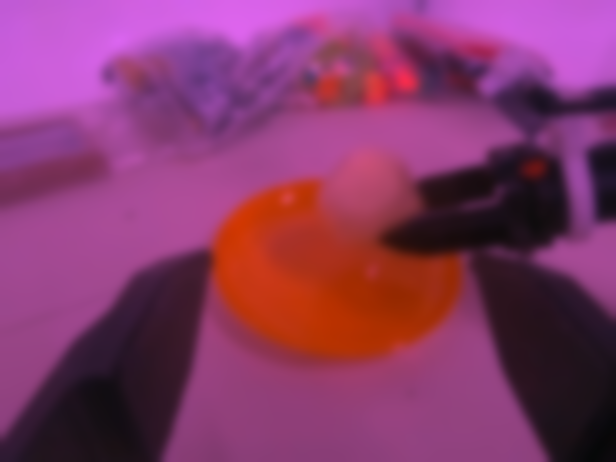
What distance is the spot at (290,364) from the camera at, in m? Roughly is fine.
0.25 m

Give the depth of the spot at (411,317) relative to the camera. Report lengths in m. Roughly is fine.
0.27 m

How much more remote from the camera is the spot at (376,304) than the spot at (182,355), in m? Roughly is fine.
0.20 m

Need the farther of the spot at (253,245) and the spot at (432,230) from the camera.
the spot at (253,245)

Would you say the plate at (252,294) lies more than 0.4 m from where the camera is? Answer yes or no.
no

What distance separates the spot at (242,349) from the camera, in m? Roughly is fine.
0.25 m

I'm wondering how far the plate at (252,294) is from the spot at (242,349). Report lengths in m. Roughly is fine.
0.04 m

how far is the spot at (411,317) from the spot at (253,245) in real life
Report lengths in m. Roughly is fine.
0.14 m

